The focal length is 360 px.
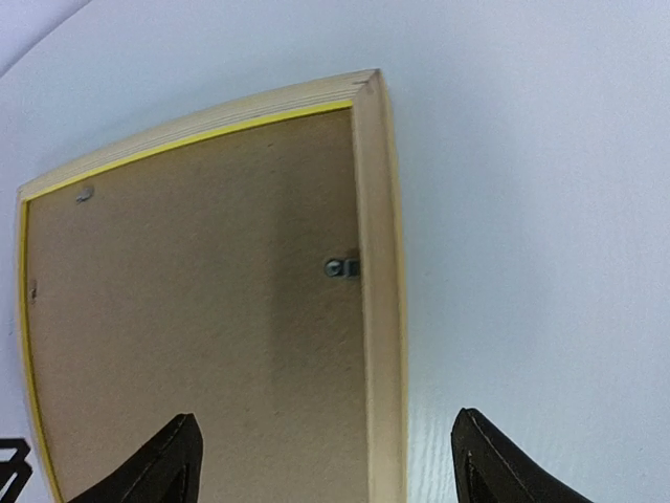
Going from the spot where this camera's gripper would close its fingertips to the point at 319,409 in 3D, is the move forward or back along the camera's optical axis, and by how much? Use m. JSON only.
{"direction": "forward", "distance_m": 0.067}

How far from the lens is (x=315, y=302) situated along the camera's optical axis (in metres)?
0.163

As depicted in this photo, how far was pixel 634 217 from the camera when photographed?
0.125 m

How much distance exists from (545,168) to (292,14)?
0.551ft

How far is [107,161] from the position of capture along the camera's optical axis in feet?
0.693

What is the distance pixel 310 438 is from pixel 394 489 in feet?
0.164

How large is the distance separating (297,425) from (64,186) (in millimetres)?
252

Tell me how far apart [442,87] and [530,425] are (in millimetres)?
166

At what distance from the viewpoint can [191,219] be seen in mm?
188

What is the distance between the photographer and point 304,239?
0.166m

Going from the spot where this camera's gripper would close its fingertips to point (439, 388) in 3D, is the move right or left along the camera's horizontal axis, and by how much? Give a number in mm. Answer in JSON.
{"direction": "right", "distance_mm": 51}

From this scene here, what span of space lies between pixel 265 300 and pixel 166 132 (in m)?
0.118

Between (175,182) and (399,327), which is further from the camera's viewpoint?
(175,182)

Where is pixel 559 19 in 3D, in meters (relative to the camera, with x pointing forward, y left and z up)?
(0.138, -0.126, 0.126)

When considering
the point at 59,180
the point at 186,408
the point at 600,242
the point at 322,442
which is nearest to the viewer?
the point at 600,242

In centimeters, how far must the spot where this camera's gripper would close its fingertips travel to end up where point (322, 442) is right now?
7.8

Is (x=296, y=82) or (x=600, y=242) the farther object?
(x=296, y=82)

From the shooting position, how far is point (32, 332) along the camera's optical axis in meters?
0.247

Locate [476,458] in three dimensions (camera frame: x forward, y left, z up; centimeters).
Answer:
(7.6, -3.8, -5.3)

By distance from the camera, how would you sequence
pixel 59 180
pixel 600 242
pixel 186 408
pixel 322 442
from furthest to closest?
pixel 59 180
pixel 186 408
pixel 322 442
pixel 600 242

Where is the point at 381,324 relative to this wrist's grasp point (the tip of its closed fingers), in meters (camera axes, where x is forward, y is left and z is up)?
(0.057, -0.024, 0.021)

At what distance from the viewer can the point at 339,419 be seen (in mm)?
158

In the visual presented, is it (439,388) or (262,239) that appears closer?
(439,388)

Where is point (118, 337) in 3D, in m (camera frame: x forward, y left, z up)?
(0.204, 0.136, -0.056)

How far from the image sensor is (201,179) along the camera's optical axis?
187 millimetres

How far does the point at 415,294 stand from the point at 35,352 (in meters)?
0.327

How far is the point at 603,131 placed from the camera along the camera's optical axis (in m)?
0.131
